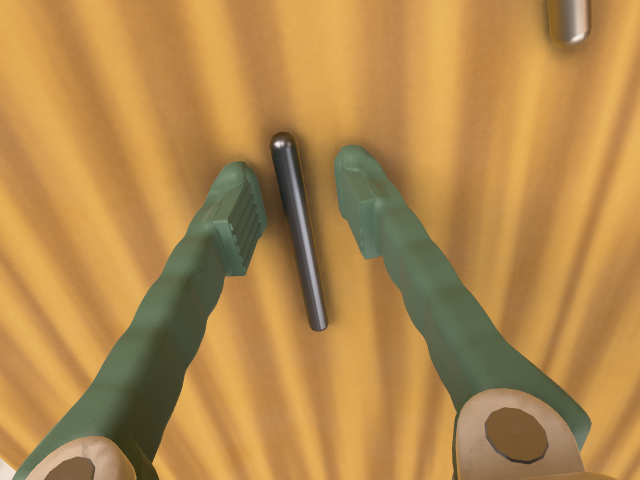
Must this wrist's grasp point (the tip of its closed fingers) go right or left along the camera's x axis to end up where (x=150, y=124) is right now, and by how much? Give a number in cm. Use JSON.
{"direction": "left", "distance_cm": 5.7}

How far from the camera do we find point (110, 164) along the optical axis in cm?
16.8

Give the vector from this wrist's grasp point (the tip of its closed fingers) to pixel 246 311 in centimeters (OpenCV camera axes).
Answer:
(-3.0, 6.0, 4.3)

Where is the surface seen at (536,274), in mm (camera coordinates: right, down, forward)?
(113, 18, 214)

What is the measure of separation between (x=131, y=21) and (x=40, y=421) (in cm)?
25.8

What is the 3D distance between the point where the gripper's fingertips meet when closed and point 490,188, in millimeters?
85

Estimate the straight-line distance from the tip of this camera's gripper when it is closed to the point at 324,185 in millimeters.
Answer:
11

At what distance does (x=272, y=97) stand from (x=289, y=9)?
30mm

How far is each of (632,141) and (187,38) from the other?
0.183m

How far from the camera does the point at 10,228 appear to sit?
18.3 cm

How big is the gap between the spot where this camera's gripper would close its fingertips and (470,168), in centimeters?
7.4

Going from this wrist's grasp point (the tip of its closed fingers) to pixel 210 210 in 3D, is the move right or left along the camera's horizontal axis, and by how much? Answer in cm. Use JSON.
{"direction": "left", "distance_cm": 3.0}

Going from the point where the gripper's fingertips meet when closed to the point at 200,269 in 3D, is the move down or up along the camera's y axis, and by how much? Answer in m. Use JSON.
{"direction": "down", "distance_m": 0.031}

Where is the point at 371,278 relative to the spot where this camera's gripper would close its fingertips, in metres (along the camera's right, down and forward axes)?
(0.035, 0.041, 0.035)

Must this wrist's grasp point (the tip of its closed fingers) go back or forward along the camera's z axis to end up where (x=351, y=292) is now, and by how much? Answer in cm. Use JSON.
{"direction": "forward", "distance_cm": 3.9}

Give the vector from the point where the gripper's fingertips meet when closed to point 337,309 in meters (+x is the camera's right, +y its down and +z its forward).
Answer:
(0.018, 0.059, 0.046)

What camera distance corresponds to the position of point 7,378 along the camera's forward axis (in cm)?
24.0

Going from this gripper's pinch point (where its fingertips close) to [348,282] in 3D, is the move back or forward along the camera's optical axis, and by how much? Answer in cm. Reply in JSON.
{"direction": "forward", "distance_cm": 3.5}

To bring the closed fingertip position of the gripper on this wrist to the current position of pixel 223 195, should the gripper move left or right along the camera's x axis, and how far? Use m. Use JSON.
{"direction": "left", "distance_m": 0.027}

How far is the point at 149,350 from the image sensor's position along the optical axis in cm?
9.8
